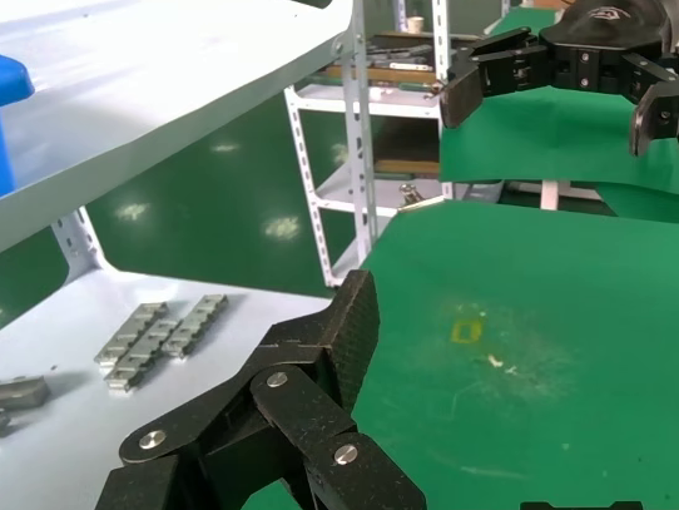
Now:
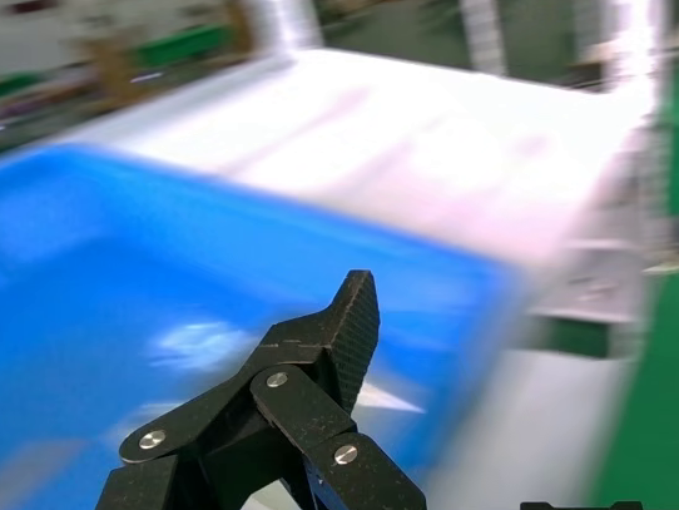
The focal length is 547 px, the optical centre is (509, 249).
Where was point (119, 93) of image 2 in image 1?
out of view
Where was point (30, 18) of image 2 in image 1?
out of view
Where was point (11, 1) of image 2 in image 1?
out of view
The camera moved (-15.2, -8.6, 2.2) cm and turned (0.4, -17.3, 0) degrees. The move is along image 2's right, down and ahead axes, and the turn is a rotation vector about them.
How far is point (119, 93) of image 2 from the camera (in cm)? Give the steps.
Same point in image 1: out of view, so can't triangulate
Depth ~ 351.7 cm
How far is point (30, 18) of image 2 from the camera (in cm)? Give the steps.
Same point in image 1: out of view, so can't triangulate
Depth ~ 341.6 cm
